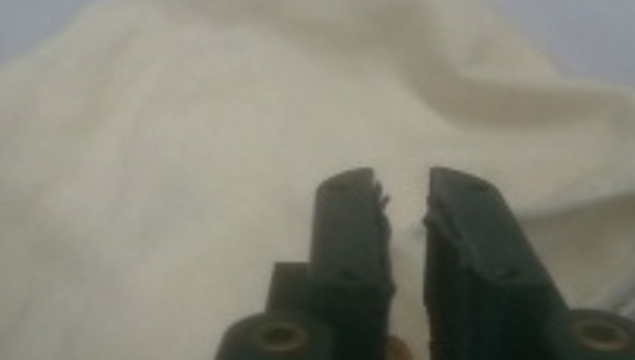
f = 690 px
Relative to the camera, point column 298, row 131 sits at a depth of 16.1 centimeters.
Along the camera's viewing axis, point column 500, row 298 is 7.1 centimeters out.
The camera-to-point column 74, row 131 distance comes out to 16.6 centimeters.
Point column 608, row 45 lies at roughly 17.4 centimeters from the camera.
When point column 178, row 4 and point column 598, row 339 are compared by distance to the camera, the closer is point column 598, row 339.
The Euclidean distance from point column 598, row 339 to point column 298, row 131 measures 10.3 centimeters.
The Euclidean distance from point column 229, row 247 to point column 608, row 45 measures 10.9 centimeters.
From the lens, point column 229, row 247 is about 15.0 centimeters away.
